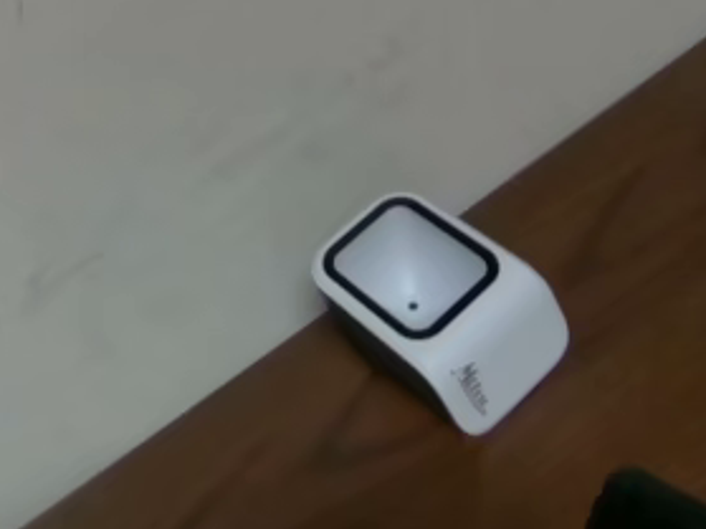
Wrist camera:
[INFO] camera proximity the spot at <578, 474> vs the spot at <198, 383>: spot at <578, 474>
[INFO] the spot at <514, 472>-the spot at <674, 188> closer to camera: spot at <514, 472>
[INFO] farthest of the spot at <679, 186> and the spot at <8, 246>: spot at <679, 186>
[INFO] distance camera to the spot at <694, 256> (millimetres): 529
